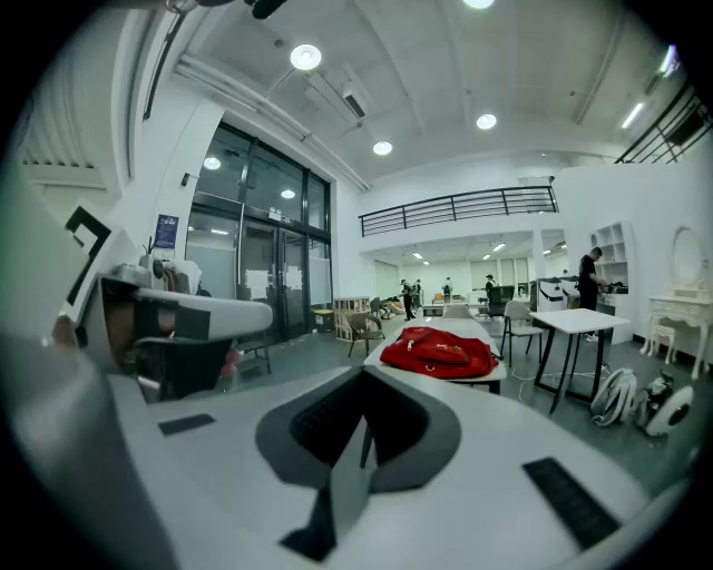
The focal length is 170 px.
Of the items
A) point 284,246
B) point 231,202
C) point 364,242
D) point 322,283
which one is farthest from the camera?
point 364,242

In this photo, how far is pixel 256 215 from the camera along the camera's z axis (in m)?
2.898

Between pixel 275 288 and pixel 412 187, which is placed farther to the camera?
pixel 412 187

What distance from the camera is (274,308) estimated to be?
3.246 meters

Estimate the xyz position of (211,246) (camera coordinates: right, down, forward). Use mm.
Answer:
(-2568, -646, 2271)

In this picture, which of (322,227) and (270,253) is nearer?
(270,253)

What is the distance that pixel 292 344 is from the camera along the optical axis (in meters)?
3.221

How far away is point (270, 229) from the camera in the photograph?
321.2 centimetres

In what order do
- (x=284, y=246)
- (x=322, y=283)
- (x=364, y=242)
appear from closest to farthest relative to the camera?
(x=284, y=246) < (x=322, y=283) < (x=364, y=242)

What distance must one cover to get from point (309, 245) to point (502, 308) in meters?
4.591

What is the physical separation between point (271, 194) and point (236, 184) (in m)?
0.812

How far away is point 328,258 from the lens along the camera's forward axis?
15.860 ft

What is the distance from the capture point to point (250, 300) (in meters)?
2.818

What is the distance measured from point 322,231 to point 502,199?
5209 millimetres

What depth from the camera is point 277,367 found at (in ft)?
7.122

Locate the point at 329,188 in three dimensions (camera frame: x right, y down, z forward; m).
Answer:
(-1.048, -3.051, 4.896)

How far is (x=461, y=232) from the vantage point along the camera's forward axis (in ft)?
13.580

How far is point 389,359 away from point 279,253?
11.299 feet

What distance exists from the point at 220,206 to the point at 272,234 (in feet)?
3.840

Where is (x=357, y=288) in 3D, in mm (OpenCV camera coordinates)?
(-166, 144, 5477)

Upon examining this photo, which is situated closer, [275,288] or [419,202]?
[275,288]

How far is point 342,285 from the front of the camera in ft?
15.924

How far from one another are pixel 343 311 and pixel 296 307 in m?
1.169
